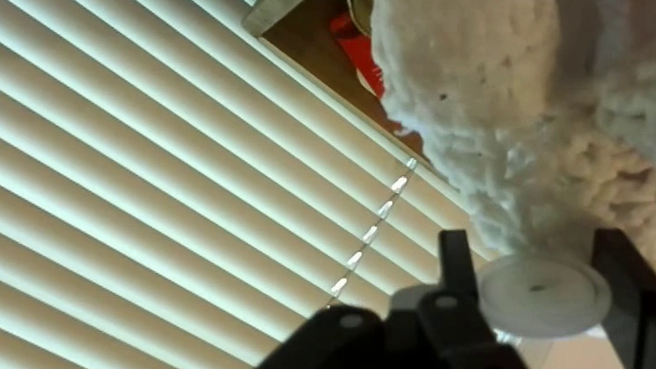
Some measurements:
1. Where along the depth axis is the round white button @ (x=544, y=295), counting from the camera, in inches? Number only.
5.5
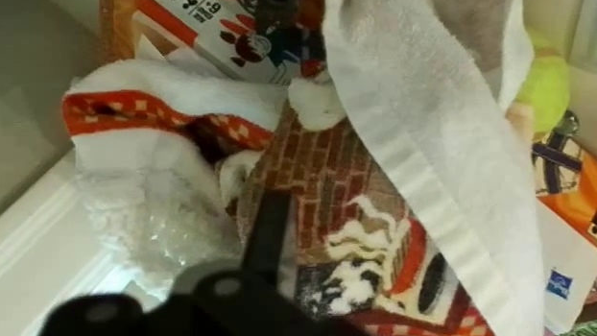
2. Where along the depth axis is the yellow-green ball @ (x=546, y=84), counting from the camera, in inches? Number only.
12.4
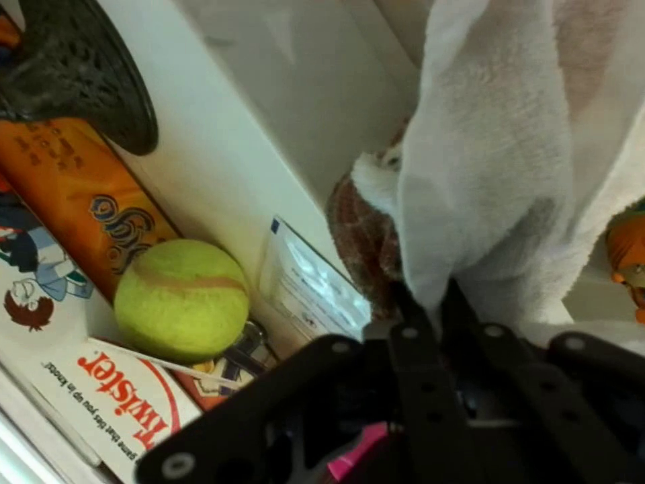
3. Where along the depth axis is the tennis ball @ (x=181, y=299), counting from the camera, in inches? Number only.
8.6
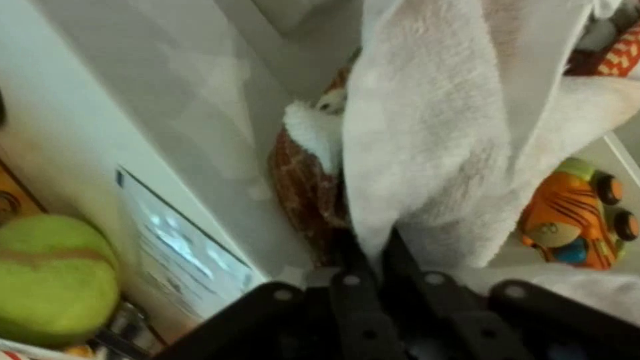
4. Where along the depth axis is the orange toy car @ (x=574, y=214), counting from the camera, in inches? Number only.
18.5
